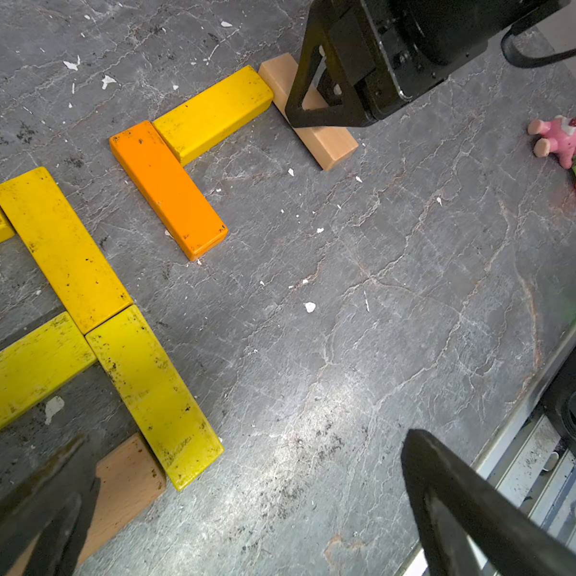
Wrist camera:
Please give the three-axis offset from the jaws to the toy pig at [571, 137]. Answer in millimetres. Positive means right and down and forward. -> (315, -59, 276)
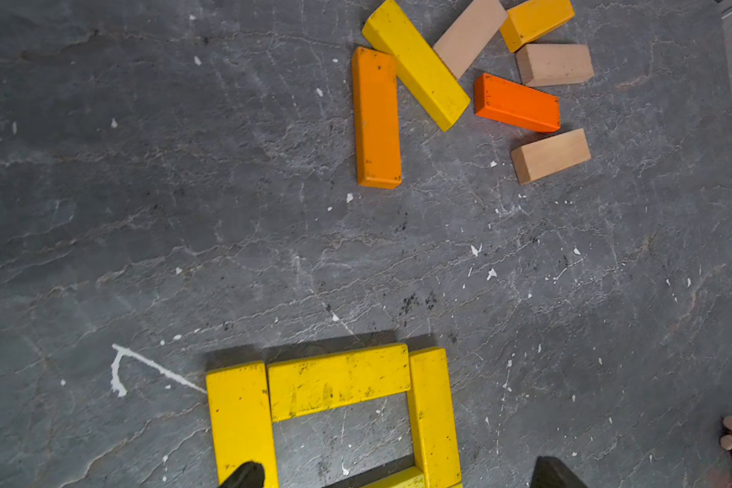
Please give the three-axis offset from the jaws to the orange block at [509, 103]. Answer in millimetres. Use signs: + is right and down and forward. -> (94, -81, 273)
